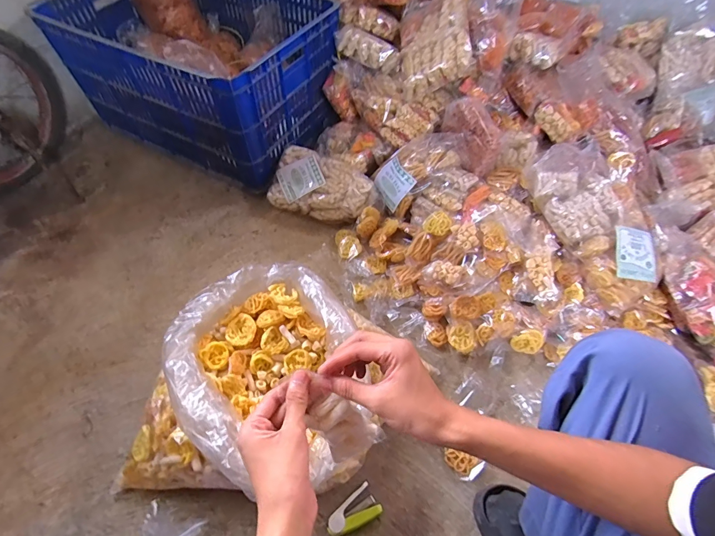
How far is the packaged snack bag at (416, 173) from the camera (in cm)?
85.8
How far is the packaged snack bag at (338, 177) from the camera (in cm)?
90.1
